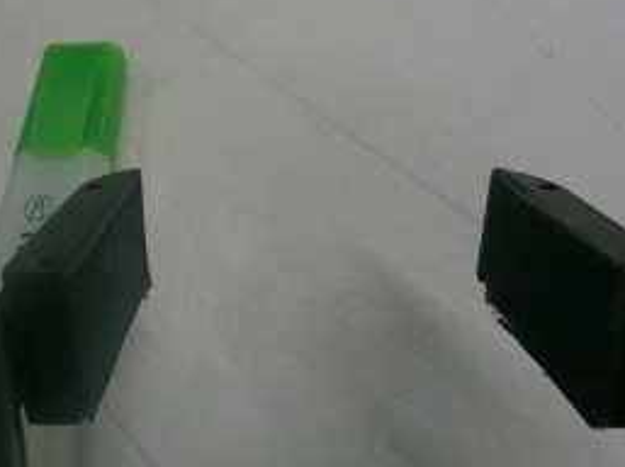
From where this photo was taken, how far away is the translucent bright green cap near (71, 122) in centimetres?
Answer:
~13.8 cm.
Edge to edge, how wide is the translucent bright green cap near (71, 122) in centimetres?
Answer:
~2.4 cm.
